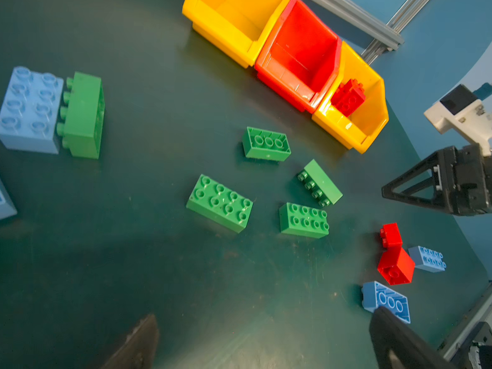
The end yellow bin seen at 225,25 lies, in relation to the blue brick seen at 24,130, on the right side of it in the image.
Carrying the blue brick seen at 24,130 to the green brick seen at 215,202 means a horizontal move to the right in the frame.
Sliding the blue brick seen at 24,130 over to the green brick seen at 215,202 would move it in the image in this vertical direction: down.
